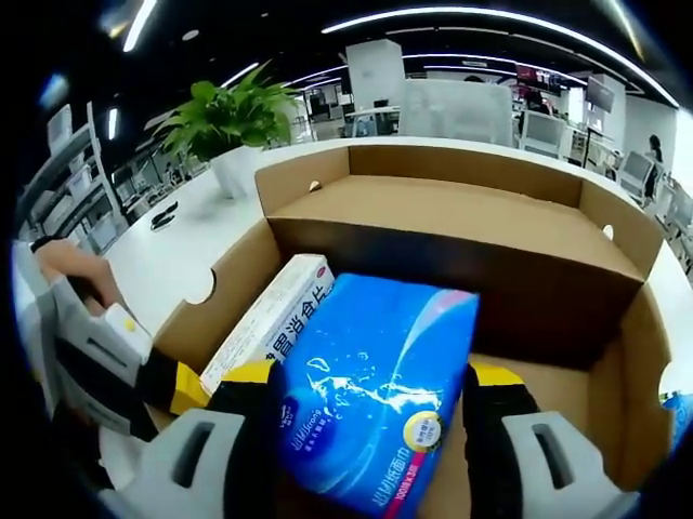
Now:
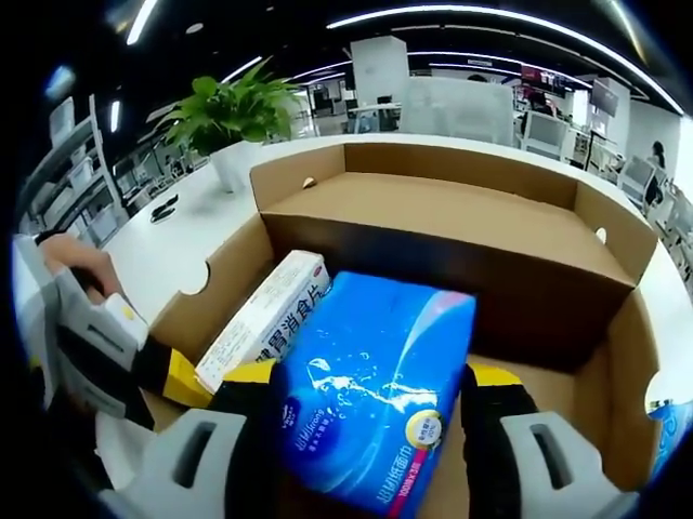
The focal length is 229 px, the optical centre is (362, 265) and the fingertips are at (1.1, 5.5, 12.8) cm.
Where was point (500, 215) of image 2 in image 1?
[507, 216]
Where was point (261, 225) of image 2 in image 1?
[268, 230]
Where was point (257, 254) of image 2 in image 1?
[264, 259]
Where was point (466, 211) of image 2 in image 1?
[472, 213]
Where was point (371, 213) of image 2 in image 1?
[377, 215]
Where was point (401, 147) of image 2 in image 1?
[404, 149]
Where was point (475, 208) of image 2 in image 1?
[482, 209]
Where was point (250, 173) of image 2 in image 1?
[255, 177]
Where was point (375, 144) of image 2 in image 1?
[379, 146]
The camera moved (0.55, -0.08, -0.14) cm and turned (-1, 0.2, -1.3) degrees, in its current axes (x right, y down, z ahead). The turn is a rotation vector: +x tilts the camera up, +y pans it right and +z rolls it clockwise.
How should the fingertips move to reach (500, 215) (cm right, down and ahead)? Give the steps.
Same point in image 1: (507, 216)
Lens distortion: too large to triangulate
Depth ~ 14.7 cm
Right of the camera ~ 10.4 cm
Down from the camera ~ -3.7 cm
Offset = (right, down, depth) - fingertips = (10.4, -3.7, 14.7) - (1.1, 5.5, 12.8) = (9.3, -9.2, 1.9) cm
Between the fingers? no
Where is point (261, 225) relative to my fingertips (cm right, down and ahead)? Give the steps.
Same point in image 1: (268, 230)
Lens distortion: small
Without the rotation = (268, 230) rotated by (1, -0.2, 1.3) degrees = (268, 224)
Disparity in x = 268 - 261 = 7 px, too small to triangulate
Depth ~ 17.2 cm
Right of the camera ~ -8.3 cm
Down from the camera ~ -3.2 cm
Offset = (right, down, depth) - fingertips = (-8.3, -3.2, 17.2) - (1.1, 5.5, 12.8) = (-9.4, -8.7, 4.4) cm
Between the fingers? no
